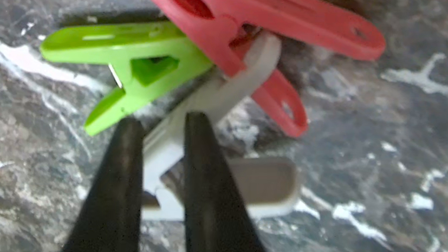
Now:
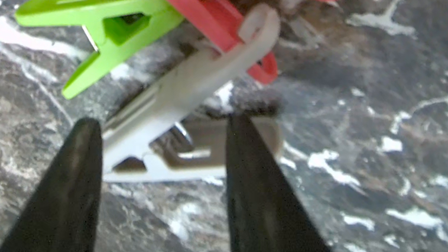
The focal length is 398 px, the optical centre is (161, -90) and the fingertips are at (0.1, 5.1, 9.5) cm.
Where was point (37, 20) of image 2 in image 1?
[64, 56]
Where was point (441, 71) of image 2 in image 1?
out of view
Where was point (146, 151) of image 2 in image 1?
[158, 185]
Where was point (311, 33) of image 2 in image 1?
[343, 85]
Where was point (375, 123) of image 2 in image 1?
[405, 179]
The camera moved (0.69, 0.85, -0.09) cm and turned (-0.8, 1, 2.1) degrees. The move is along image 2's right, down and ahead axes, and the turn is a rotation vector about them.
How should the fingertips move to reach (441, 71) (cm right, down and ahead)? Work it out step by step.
Match in image 1: out of view, so can't triangulate
Estimated depth ≈ 9.7 cm
Right of the camera ≈ 6.8 cm
Down from the camera ≈ 3.7 cm
From the fingertips = (right, down, depth) − fingertips = (6.8, 3.7, 9.7) − (0.1, 5.1, 9.5) = (6.7, -1.4, 0.2) cm
Would the fingertips close on that exact spot? no
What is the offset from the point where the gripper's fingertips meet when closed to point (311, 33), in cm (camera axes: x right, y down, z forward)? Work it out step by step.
Match in image 1: (343, 85)
Lens distortion: small, but non-square pixels can throw off triangulation
Estimated depth ≈ 10.2 cm
Right of the camera ≈ 3.8 cm
Down from the camera ≈ 2.9 cm
From the fingertips = (right, down, depth) − fingertips = (3.8, 2.9, 10.2) − (0.1, 5.1, 9.5) = (3.7, -2.2, 0.7) cm
Would the fingertips close on that exact spot? no
